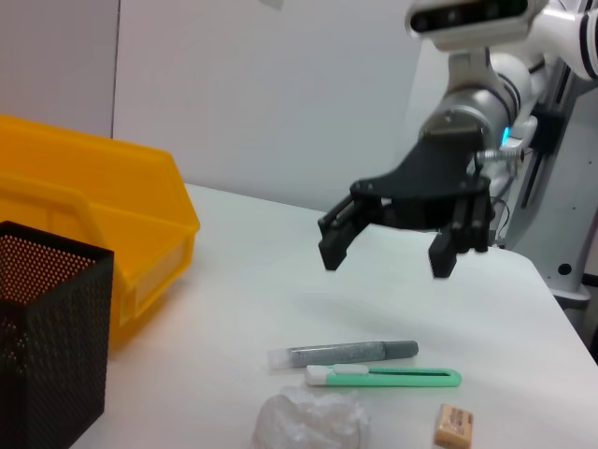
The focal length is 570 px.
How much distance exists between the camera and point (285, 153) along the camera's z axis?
31.31 inches

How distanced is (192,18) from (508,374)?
1.861ft

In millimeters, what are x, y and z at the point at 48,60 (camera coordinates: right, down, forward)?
(-322, -219, 758)

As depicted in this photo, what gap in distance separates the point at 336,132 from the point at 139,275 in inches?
17.43

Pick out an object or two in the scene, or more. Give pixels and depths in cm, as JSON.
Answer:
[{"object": "glue stick", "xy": [346, 354], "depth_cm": 44.4}]

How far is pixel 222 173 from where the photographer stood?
2.660 feet

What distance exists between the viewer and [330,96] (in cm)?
76.4

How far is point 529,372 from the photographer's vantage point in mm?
484

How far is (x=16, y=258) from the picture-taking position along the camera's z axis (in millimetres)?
334

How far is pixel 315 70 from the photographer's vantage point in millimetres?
755

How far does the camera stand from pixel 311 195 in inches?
32.03

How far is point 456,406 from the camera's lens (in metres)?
0.422

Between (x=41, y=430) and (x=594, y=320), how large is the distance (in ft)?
6.667

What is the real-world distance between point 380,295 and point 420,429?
197mm

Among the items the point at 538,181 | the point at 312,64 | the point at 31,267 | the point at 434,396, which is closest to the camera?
the point at 31,267

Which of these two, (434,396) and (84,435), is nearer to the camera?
(84,435)

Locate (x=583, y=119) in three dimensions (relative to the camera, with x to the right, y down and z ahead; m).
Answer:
(0.909, -0.335, 1.796)

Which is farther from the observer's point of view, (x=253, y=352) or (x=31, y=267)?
(x=253, y=352)
